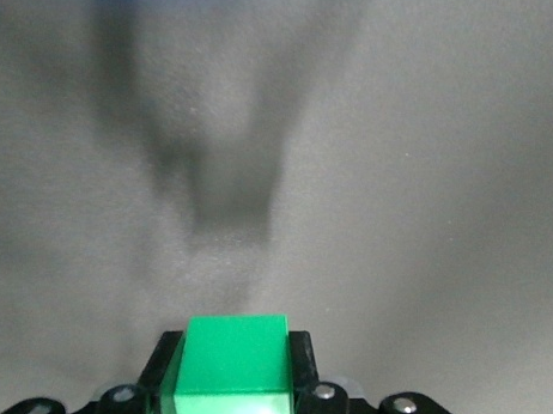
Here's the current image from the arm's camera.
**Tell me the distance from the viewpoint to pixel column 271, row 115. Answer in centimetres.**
17.0 cm

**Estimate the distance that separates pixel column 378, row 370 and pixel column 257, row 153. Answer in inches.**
6.6 in

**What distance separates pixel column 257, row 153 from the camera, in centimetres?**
17.9 cm

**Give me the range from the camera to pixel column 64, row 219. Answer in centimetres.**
18.7 cm

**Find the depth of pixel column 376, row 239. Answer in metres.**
0.214 m

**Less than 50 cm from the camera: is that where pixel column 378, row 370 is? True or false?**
true

